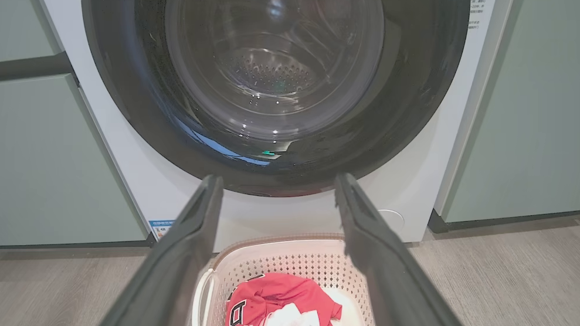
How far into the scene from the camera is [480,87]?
0.453 meters

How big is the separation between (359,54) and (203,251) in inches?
15.78

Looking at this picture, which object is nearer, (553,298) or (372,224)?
(372,224)

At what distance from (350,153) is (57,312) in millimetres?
720

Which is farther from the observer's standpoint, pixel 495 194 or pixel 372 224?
pixel 495 194

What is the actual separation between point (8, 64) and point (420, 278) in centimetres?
58.4

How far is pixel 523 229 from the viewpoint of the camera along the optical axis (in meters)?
0.714

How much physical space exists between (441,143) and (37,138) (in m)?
0.692

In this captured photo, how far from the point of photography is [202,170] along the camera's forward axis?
47.8cm

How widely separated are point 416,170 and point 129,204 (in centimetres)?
55.9

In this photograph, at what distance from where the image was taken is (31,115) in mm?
447

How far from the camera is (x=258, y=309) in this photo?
531 mm

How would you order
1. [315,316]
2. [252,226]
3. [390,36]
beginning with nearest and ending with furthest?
[390,36] → [315,316] → [252,226]

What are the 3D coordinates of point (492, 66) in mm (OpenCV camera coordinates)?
(307, -146, 427)

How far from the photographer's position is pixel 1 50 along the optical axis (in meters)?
0.381

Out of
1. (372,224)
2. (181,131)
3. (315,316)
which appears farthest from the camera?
(315,316)

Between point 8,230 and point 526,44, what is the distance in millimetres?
1047

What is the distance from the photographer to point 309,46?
0.418 m

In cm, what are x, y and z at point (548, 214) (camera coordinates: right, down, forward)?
(59.0, 11.9, 65.4)

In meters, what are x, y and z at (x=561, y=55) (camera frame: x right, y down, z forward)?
(0.406, -0.160, 0.411)

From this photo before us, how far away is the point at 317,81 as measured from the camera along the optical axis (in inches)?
17.77

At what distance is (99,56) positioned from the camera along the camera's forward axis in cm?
36.2

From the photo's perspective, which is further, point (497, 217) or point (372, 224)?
point (497, 217)
